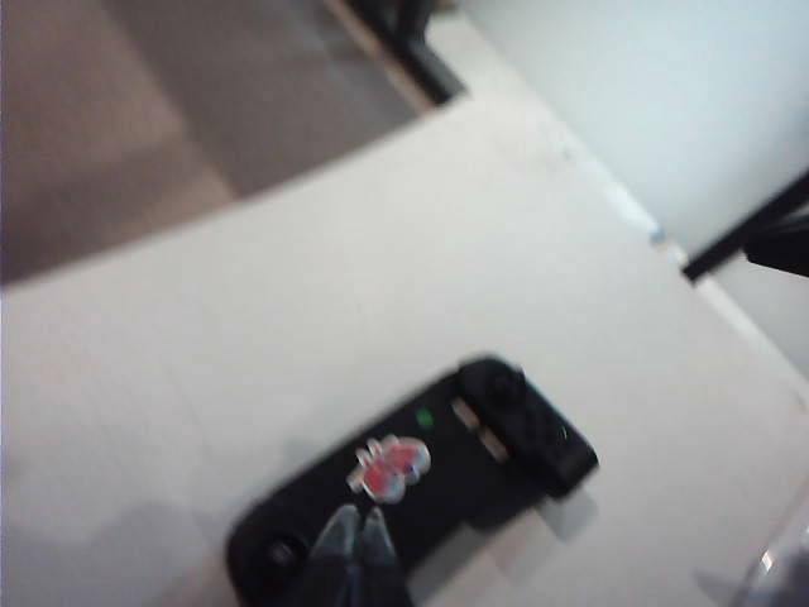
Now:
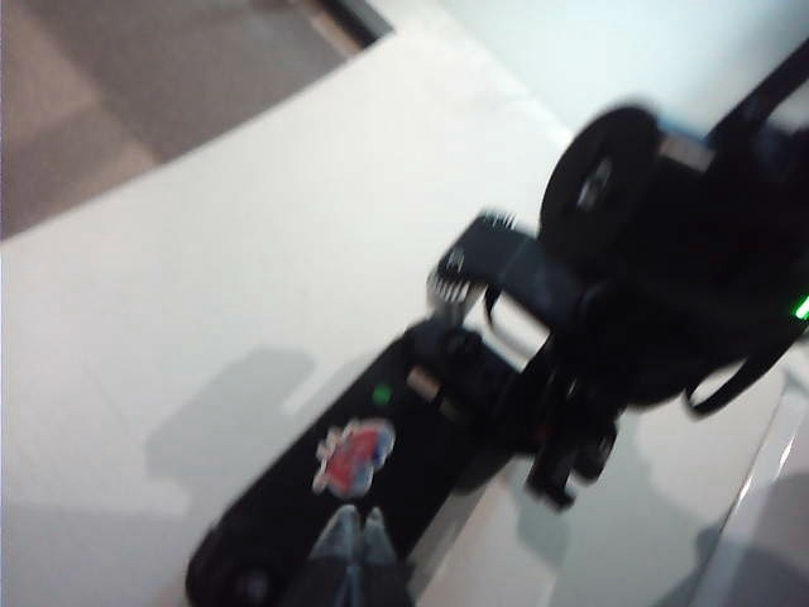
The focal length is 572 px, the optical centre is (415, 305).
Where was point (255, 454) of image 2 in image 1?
[305, 458]
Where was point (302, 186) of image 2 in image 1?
[369, 224]
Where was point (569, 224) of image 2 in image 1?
moved
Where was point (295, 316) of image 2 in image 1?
[351, 339]
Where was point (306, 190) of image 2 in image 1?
[372, 228]
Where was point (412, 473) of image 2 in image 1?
[444, 493]
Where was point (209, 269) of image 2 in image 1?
[280, 290]
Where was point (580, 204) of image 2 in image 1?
moved
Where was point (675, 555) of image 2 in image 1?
out of view
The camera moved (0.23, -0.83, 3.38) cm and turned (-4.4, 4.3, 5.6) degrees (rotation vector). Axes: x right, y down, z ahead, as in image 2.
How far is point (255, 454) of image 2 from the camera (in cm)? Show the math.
Same point in image 1: (305, 458)
Lens distortion: small
With the camera's turn undone = (305, 458) rotated by (4.4, -4.3, -5.6) degrees = (276, 426)
Parallax in y = 426 - 454 = -28 px
Pixels from centre = 426 - 305 = 121 px
Depth = (focal length * move down - pixels from centre * move ahead) / parallax = (572 * (-0.83) - 121 * 3.38) / (-28) = (-474.76 - 408.98) / (-28) = -883.74 / (-28) = 31.6 cm
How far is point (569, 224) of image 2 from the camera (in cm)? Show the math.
Same point in image 1: it moved, so can't triangulate
Depth ~ 19.6 cm
